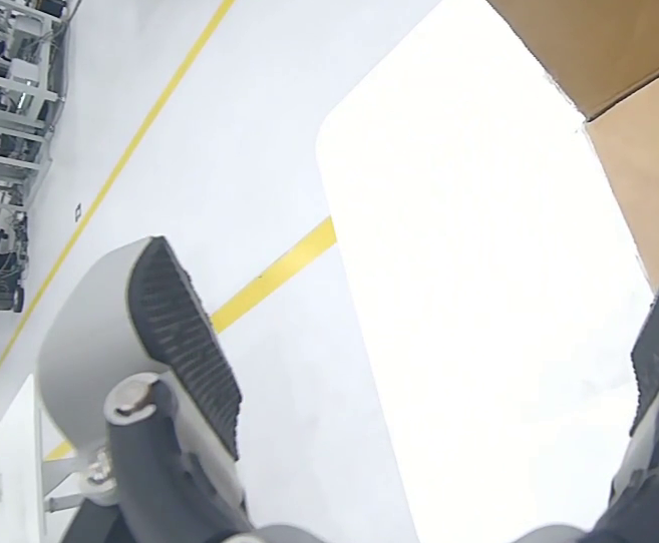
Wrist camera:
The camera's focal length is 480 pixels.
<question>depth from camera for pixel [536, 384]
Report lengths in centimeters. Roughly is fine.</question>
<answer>~42 centimeters</answer>
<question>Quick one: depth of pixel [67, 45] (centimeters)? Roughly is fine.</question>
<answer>~464 centimeters</answer>
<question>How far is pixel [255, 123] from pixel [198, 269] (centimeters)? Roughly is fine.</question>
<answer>~71 centimeters</answer>
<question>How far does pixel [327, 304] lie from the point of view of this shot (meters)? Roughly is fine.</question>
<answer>~1.61 meters</answer>
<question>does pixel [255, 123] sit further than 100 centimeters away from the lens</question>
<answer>yes</answer>
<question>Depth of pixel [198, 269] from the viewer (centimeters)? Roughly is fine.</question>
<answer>~232 centimeters</answer>
